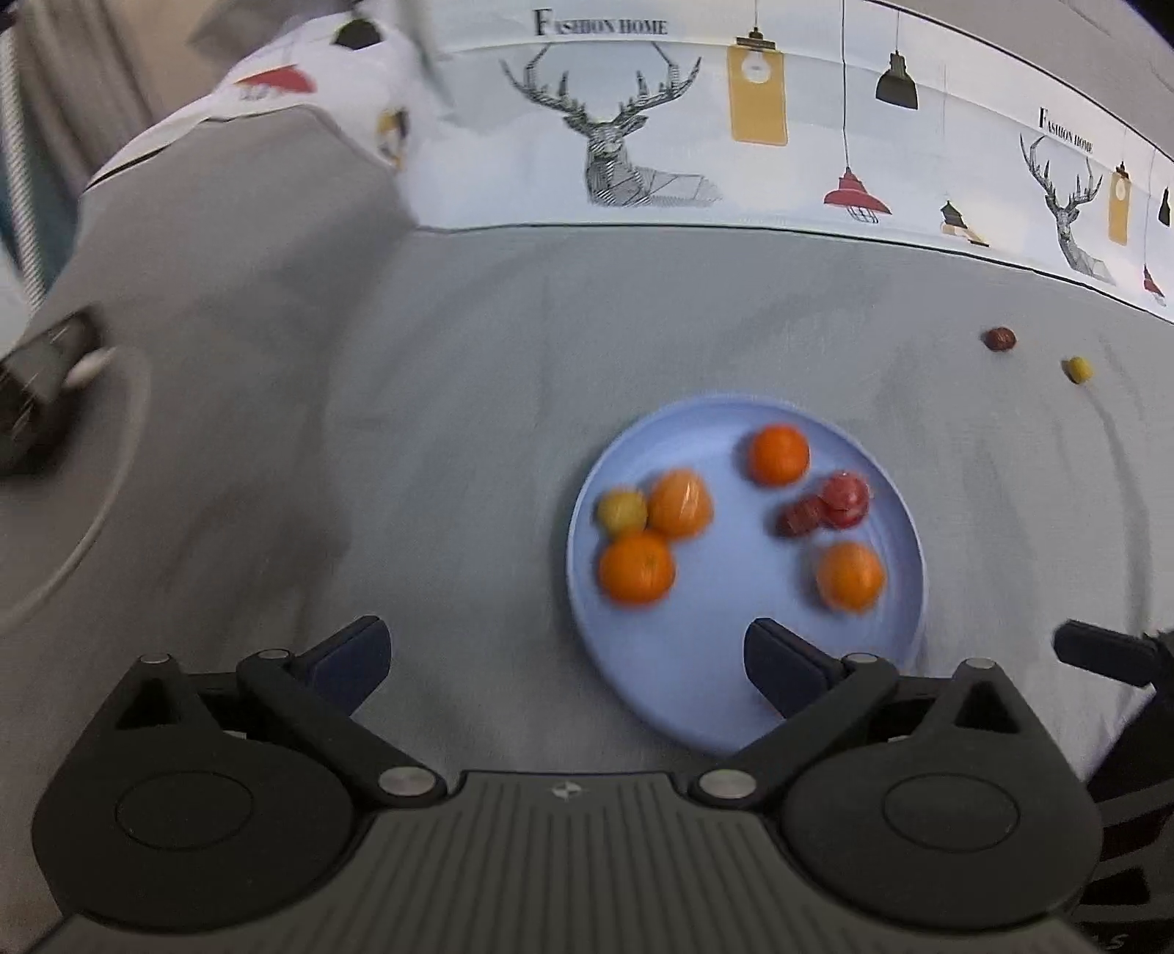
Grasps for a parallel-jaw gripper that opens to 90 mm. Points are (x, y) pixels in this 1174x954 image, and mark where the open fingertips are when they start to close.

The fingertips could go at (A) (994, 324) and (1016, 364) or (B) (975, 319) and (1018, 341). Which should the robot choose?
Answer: A

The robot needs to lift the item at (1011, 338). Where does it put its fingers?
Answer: [[989, 326], [1011, 360]]

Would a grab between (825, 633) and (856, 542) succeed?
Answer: Yes

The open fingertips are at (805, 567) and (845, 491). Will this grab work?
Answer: No

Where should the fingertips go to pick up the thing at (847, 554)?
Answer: [[809, 542], [871, 628]]

